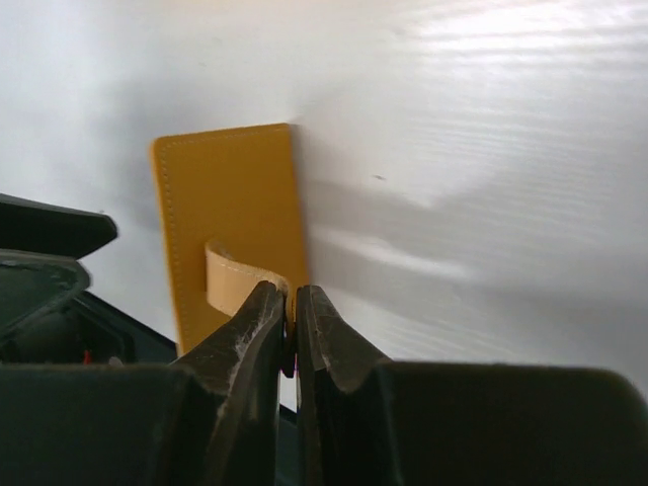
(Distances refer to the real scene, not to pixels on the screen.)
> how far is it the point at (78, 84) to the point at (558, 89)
approximately 34.2 centimetres
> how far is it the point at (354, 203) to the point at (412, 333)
approximately 6.4 centimetres
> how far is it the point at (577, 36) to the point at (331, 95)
approximately 9.4 centimetres
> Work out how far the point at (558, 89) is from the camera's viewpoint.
approximately 14.2 centimetres
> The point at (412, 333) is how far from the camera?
approximately 19.7 centimetres
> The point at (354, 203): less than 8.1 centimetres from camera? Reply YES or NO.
NO
